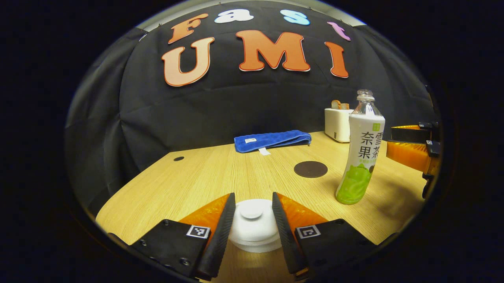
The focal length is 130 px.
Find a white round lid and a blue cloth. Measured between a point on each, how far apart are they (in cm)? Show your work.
White round lid: pixel (254, 236), depth ≈ 9.3 cm
Blue cloth: pixel (272, 140), depth ≈ 57.9 cm
Gap in the image plane ≈ 15.3 cm
Depth gap = 57.9 − 9.3 = 48.6 cm
Distance = √(gap in the image plane² + depth gap²) = √(15.3² + 48.6²) = 51.0 cm
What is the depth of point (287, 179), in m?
0.310
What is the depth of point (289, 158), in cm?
43.6
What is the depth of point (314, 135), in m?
0.629
